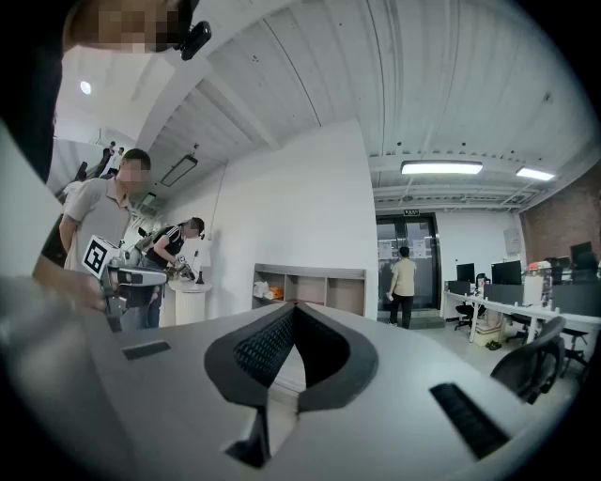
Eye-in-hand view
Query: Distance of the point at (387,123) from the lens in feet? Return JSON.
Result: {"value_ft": 4.0}
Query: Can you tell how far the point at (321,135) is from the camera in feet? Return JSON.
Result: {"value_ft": 4.4}
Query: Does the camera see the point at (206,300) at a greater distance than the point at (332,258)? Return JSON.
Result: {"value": true}
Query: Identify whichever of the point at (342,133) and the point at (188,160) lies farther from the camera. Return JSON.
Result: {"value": "point at (188,160)"}
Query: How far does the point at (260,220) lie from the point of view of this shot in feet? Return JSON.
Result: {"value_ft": 4.7}
